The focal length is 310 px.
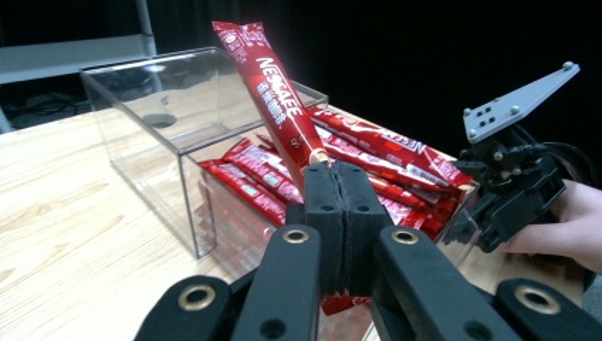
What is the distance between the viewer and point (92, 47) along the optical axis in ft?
4.96

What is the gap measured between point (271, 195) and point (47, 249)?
8.28 inches

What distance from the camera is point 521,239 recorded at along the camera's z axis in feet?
0.83

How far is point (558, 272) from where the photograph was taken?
0.29 meters

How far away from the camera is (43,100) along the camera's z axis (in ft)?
5.54

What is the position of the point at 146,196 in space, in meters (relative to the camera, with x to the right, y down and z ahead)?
(-0.150, 0.025, 0.299)

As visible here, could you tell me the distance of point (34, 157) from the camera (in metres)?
0.35

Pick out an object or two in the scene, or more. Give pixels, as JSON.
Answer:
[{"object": "clear plastic box", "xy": [144, 149]}, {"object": "red Nescafe stick packet", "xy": [274, 107]}]

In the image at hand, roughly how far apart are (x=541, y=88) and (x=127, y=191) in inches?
15.26

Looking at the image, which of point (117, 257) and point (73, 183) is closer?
point (117, 257)

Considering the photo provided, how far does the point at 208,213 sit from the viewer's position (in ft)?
0.76

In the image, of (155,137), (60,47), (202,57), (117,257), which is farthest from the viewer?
(60,47)

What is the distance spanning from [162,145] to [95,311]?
13.1 centimetres

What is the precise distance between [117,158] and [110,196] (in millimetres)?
41

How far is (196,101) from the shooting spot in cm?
39.1

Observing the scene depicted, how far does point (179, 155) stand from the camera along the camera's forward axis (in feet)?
0.66

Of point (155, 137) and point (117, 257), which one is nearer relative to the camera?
point (155, 137)

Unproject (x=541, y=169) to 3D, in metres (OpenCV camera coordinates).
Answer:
(0.190, -0.001, 0.242)
